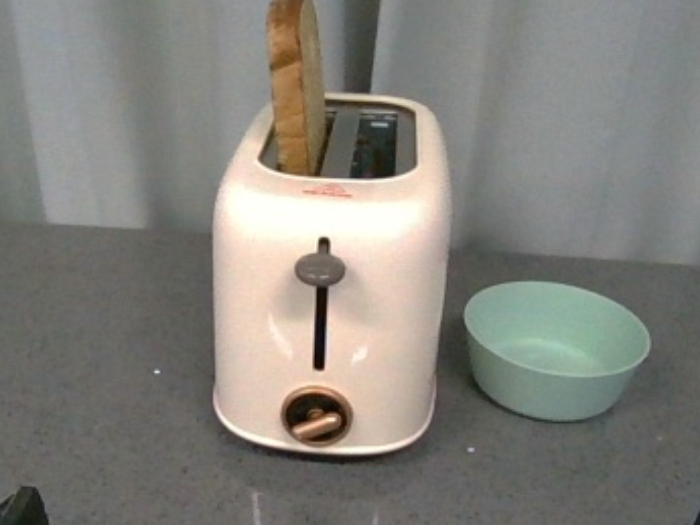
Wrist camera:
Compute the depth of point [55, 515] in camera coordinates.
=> Depth: 41.4 cm.
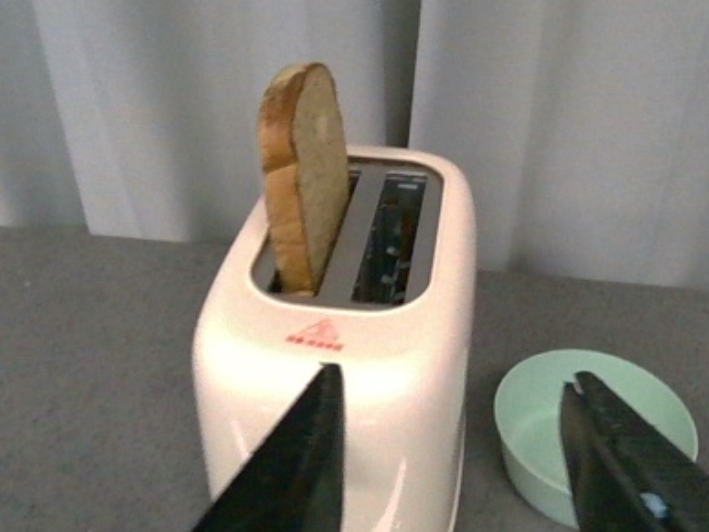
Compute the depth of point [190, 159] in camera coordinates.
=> Depth: 64.7 cm.
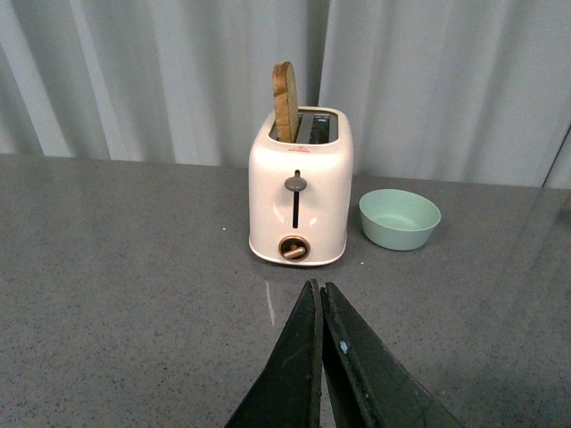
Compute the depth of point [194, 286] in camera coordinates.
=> Depth: 44.6 cm.
